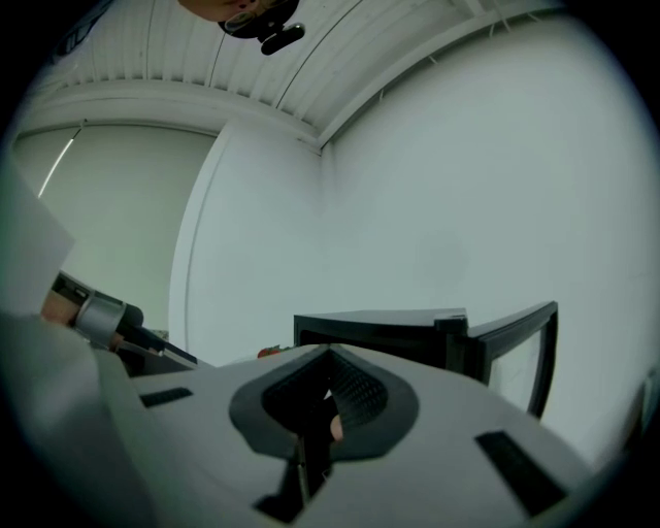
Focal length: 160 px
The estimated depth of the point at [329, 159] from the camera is 148 cm.
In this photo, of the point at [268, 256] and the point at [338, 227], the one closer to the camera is the point at [268, 256].
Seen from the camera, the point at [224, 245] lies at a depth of 87 cm.
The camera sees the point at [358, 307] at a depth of 101 cm.
